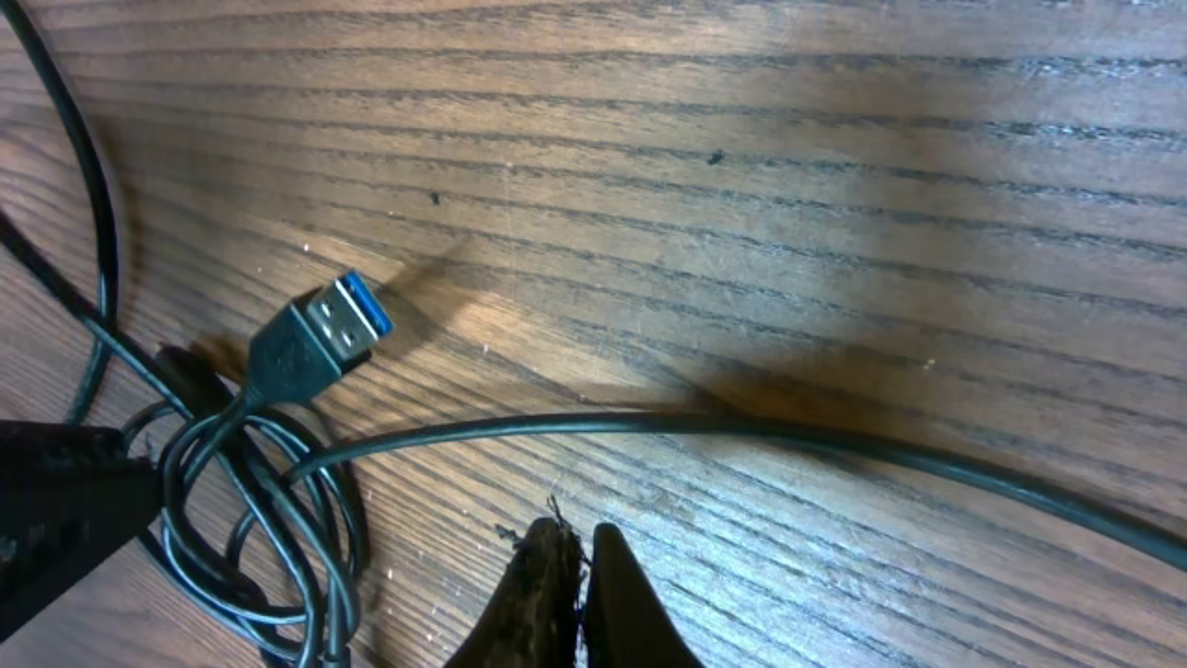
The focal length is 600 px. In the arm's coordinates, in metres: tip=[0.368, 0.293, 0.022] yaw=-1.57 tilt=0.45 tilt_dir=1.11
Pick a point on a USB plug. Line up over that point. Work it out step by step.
USB plug: at (310, 344)
Spot straight below the gripper: (645, 475)
Error right in the picture ~ -0.051 m
Error up in the picture ~ 0.029 m
Picture right, in the arm's axes = (cos(yaw), sin(yaw)) = (cos(-1.57), sin(-1.57)) = (0.001, -1.000)
Picture up, in the arm's axes = (-sin(yaw), cos(yaw)) = (1.000, 0.001)
Move = error right * picture right + error up * picture up = -0.051 * (0.001, -1.000) + 0.029 * (1.000, 0.001) = (0.029, 0.051) m
New position = tip + move = (0.368, 0.293) + (0.029, 0.051) = (0.397, 0.344) m
Distance to move = sqrt(0.029**2 + 0.051**2) = 0.059 m
Lined up to begin with (within 0.02 m)? 0.059 >= 0.02, so no
